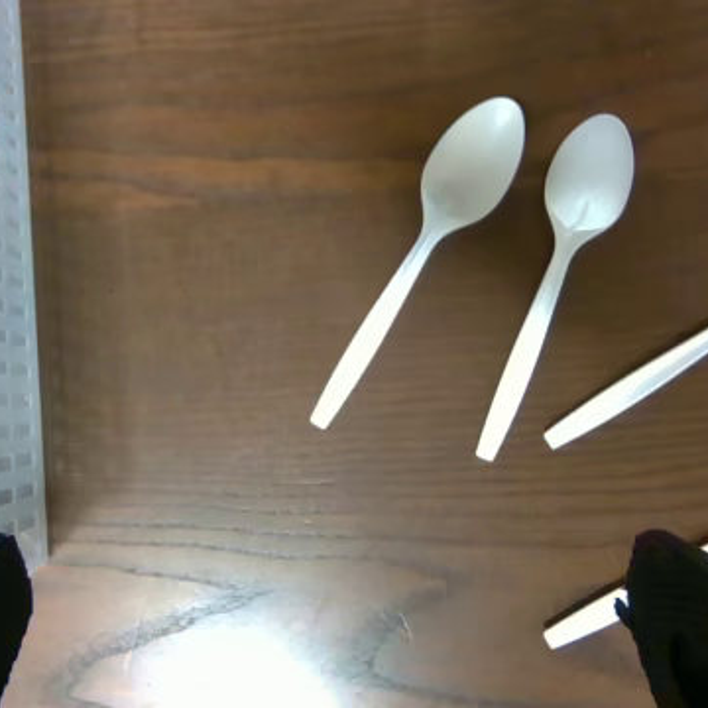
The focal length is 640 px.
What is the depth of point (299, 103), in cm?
30.5
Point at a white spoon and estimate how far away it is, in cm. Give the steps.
Pixel: (471, 166)
Edge pixels: (324, 388), (514, 103)
Size in the image = √((514 − 324)² + (388 − 103)²) = 343 px
Physical size ≈ 15.2 cm
Depth = focal length × physical size ÷ size in the image = 640 × 15.2 ÷ 343 = 28.4 cm
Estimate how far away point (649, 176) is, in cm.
28.9
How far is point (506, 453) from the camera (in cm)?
28.4
